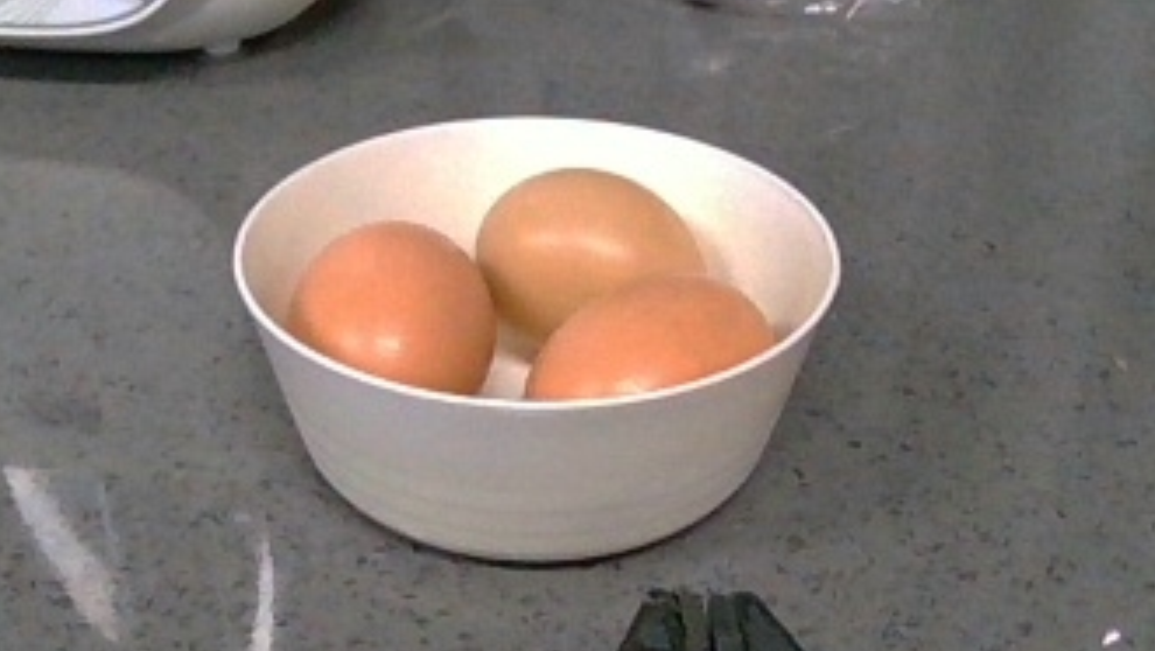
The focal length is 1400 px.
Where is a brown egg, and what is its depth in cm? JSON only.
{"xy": [393, 299], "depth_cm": 27.1}
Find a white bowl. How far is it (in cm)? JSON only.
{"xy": [495, 474], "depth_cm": 24.1}
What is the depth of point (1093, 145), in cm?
44.8
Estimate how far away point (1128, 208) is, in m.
0.406
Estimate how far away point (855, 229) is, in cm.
39.3
